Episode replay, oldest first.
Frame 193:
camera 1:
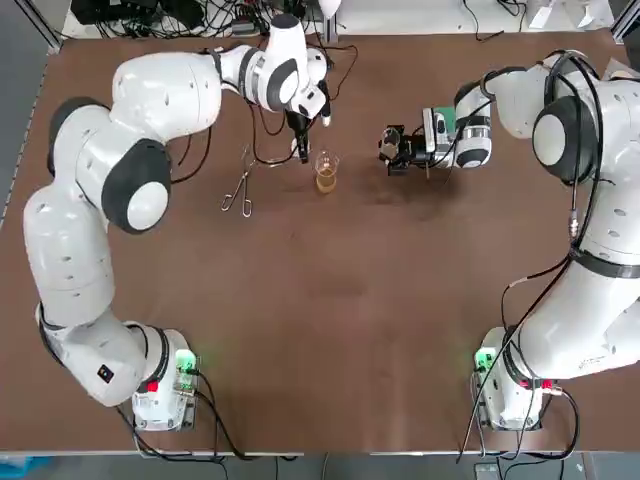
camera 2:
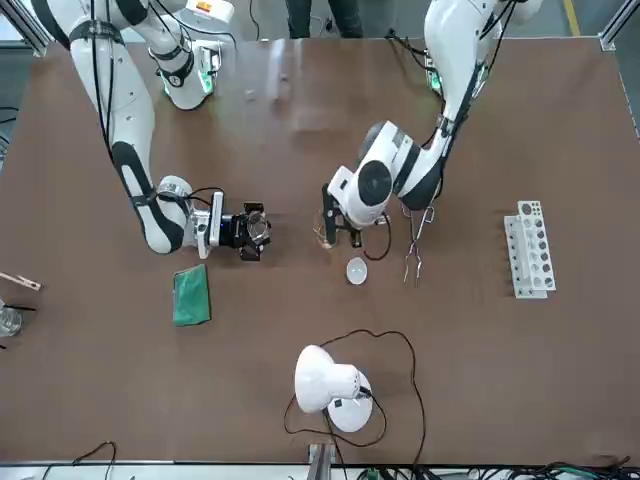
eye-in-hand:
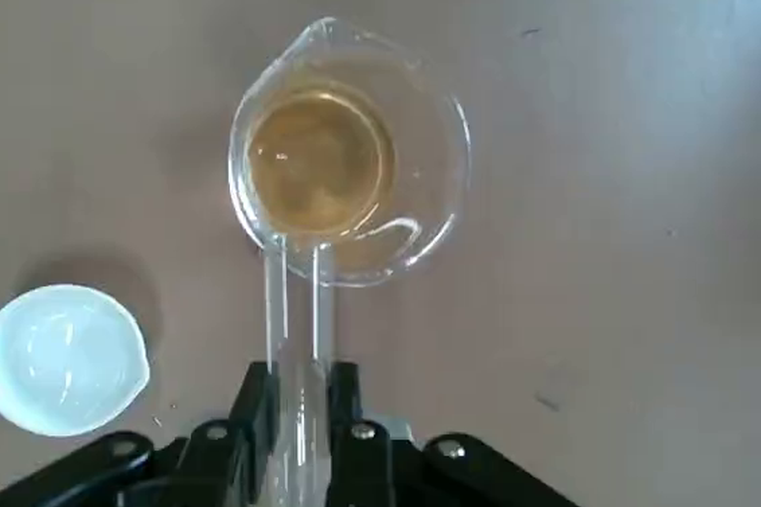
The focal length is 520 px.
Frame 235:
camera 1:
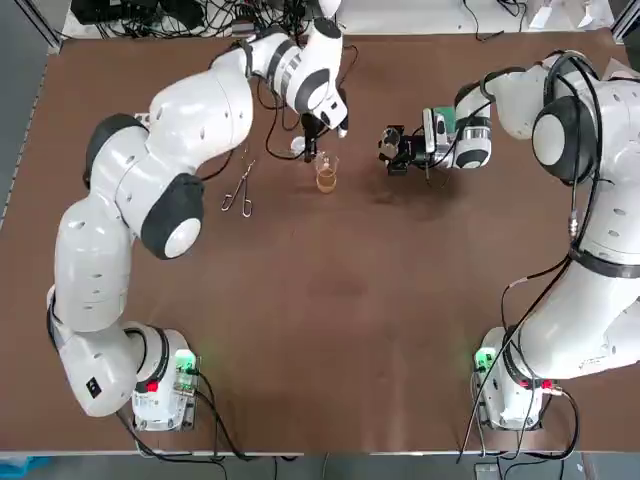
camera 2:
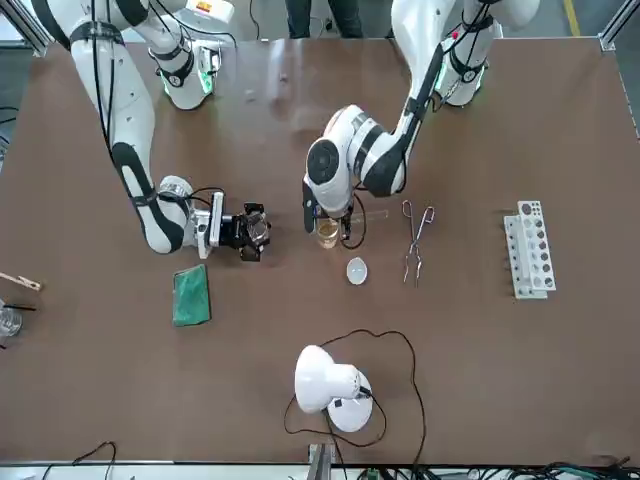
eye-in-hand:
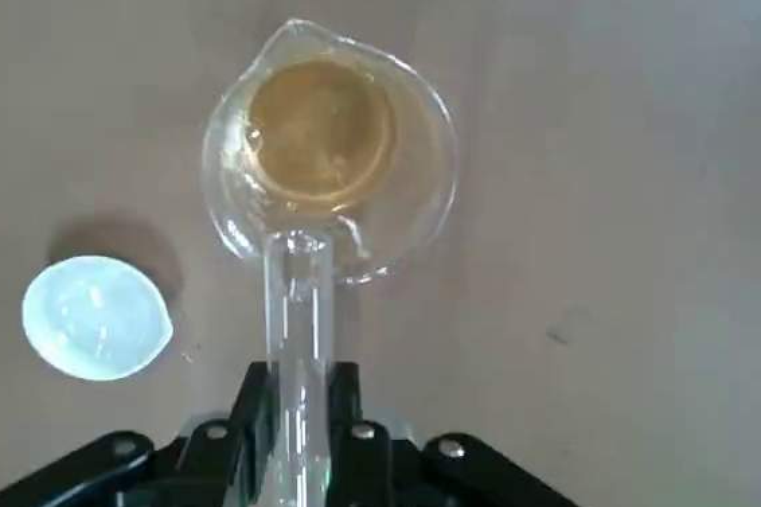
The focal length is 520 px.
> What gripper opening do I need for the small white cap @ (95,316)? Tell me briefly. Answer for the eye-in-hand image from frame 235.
Best guess: 0.067 metres.
